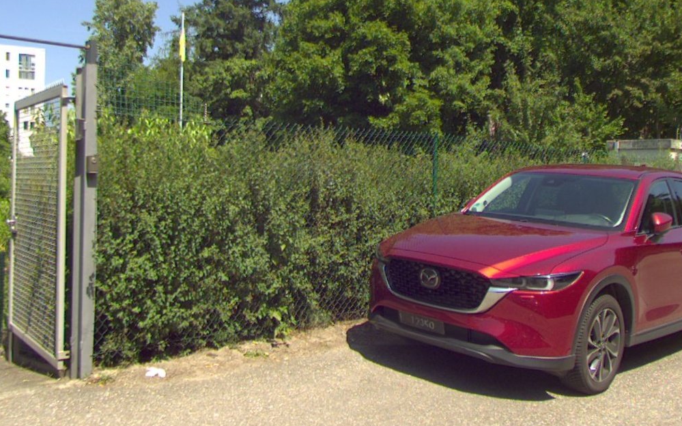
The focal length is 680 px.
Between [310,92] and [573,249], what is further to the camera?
[310,92]

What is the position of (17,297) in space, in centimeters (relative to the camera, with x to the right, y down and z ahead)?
(-291, 73, 586)

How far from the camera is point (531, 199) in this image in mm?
7270

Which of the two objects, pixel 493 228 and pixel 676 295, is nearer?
pixel 493 228

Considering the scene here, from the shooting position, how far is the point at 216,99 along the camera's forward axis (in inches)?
1744

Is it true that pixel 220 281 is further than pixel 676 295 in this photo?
No

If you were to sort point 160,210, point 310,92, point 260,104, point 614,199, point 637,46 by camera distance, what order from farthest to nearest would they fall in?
point 260,104
point 310,92
point 637,46
point 614,199
point 160,210

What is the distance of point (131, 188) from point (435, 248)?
7.69ft

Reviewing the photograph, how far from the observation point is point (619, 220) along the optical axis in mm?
5893

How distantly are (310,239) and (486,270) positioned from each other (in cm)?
179

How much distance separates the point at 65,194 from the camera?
16.5ft

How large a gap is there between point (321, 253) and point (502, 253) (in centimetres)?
175

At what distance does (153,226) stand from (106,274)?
0.47m

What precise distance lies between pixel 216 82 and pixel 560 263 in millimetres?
40633

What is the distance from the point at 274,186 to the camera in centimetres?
596

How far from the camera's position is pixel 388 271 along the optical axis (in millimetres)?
5520

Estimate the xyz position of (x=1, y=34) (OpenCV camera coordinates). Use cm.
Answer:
(-223, -113, 421)

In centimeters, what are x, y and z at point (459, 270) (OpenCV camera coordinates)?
(84, 40, 505)

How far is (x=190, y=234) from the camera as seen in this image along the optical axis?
5069 millimetres

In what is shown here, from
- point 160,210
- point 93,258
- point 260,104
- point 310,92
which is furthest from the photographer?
point 260,104

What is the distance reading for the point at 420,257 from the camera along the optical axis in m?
5.24

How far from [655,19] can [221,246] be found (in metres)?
25.2

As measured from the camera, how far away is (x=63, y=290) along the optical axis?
5.10 metres
